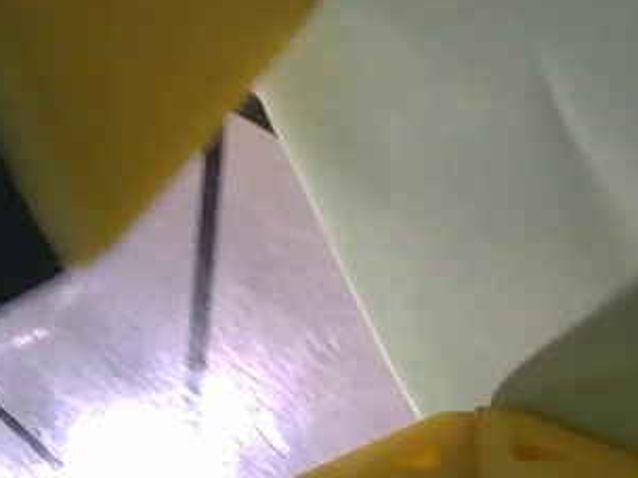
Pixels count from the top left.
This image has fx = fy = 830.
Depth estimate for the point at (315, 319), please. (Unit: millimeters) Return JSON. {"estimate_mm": 115}
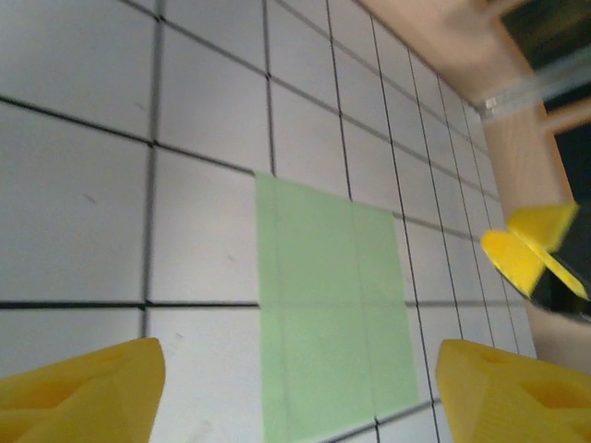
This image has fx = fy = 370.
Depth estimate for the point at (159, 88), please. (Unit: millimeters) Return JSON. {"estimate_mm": 243}
